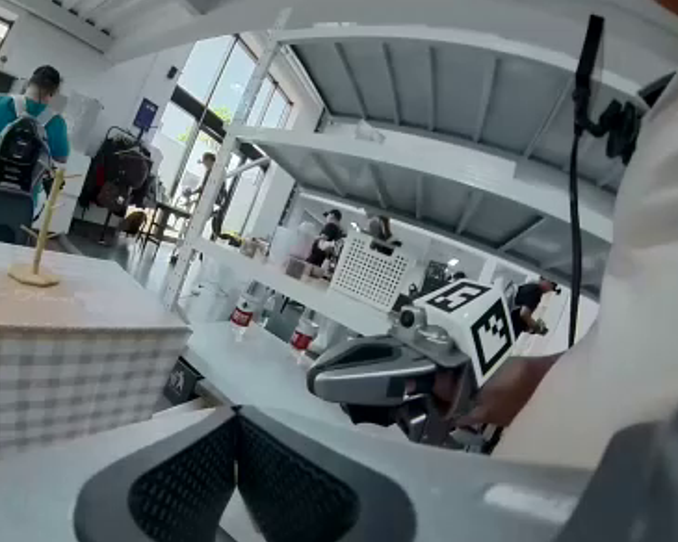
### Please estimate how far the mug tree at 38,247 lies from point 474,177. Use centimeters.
About 120.3 cm

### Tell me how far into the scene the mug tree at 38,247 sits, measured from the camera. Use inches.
About 18.8 in

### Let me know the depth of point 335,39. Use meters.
About 0.843 m

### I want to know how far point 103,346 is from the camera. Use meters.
About 0.511 m

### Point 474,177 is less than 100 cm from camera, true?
Yep

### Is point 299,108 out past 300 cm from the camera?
Yep

